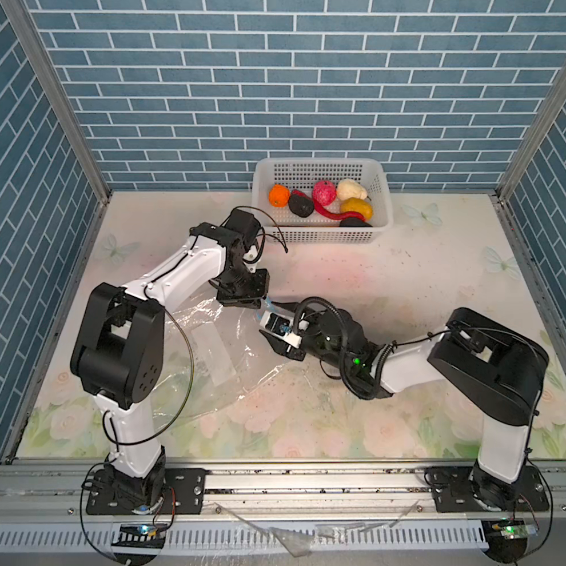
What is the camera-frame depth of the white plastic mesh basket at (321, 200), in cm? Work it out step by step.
Edge pixels: (321, 157), (321, 242)
True size: about 24.2 cm
Size in pixels = 242 - 157 = 85 px
Focal length: about 420 px
Depth = focal length * true size / size in pixels = 420 * 24.2 / 85 = 119.6 cm
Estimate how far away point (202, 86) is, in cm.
100.8
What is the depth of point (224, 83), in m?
1.00
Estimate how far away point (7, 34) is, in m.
0.86
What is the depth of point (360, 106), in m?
1.05
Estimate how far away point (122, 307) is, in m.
0.53
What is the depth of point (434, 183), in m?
1.26
